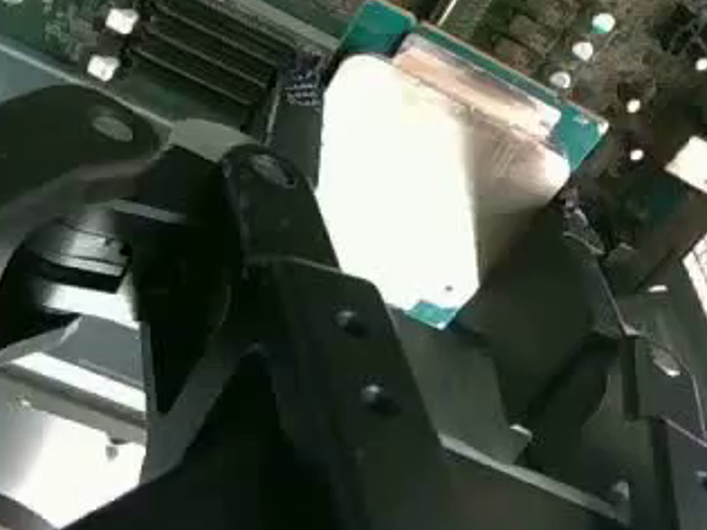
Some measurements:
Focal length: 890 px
* **nearest to cam (pixel 607,376|pixel 239,499):** Pixel 239,499
* **pixel 562,504 depth estimate:** 3.5 inches
* **pixel 562,504 / pixel 7,501 distance:** 13.7 inches
